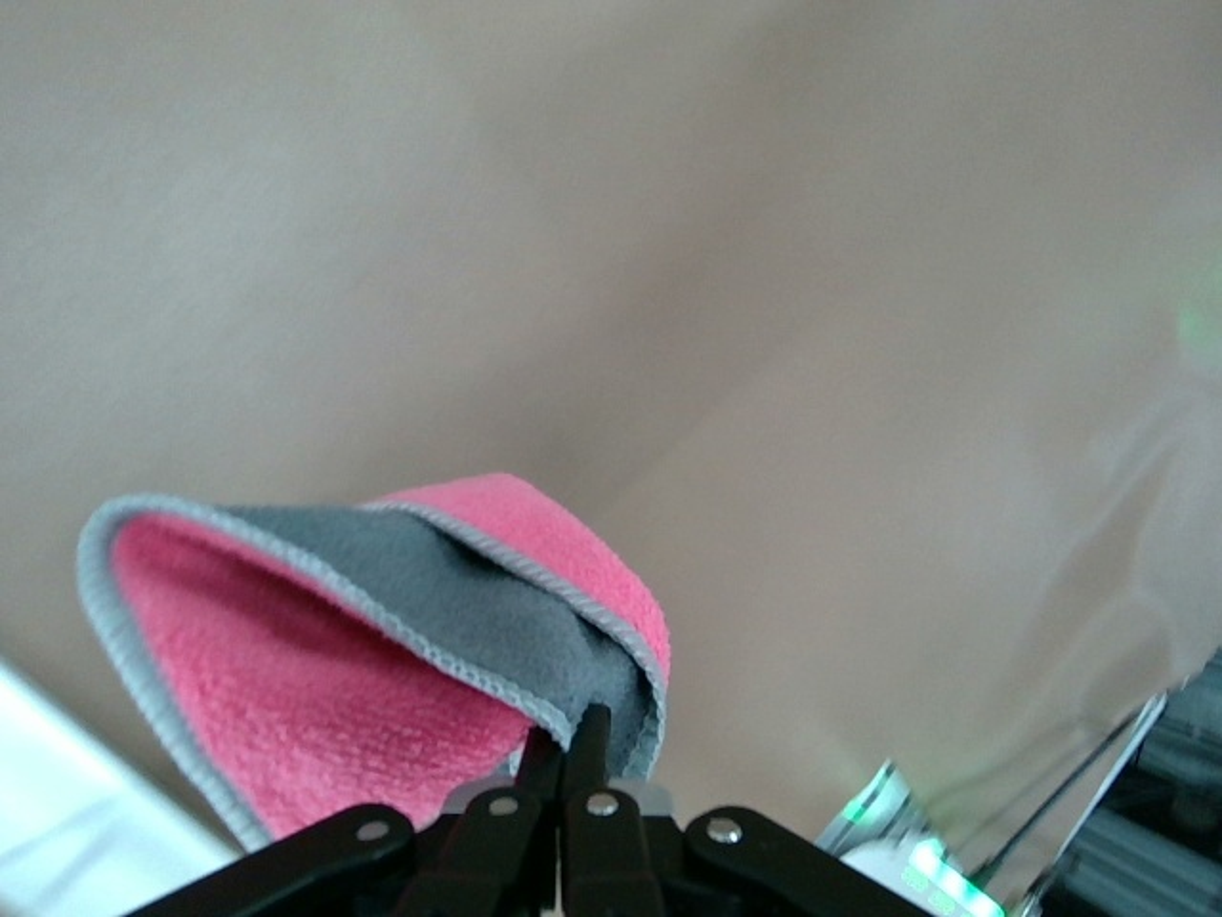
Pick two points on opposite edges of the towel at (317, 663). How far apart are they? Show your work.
Actual span: about 12.1 cm
Endpoints: (120, 675), (667, 644)
Span in the image = sqrt((667 - 120)^2 + (675 - 644)^2) = 548 px
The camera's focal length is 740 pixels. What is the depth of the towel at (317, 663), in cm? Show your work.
Distance = focal length * actual span / span in the image = 740 * 12.1 / 548 = 16.3 cm
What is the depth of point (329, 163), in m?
0.37
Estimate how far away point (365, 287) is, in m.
0.39
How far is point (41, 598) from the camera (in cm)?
33.4
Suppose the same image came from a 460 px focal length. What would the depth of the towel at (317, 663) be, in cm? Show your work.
Distance = focal length * actual span / span in the image = 460 * 12.1 / 548 = 10.2 cm
